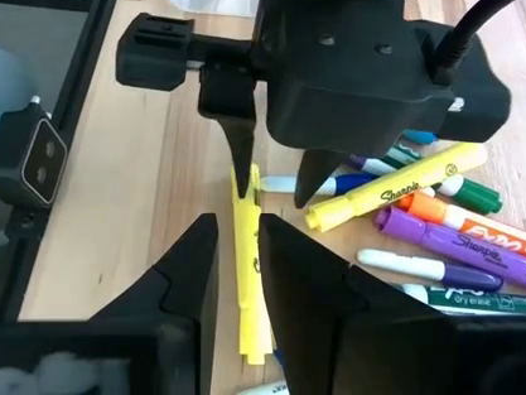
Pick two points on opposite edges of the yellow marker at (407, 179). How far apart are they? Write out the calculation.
Physical span: about 12.2 cm
Edge pixels: (306, 223), (483, 148)
Span in pixels = sqrt((483 - 306)^2 + (223 - 148)^2) = 192 px
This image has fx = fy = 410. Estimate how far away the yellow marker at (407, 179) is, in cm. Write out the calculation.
Depth = focal length * physical span / span in pixels = 410 * 12.2 / 192 = 26.1 cm
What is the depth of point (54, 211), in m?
0.270
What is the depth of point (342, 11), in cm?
14.7
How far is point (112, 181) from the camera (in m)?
0.282
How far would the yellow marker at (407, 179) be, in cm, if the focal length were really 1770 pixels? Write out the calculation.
Depth = focal length * physical span / span in pixels = 1770 * 12.2 / 192 = 112.5 cm
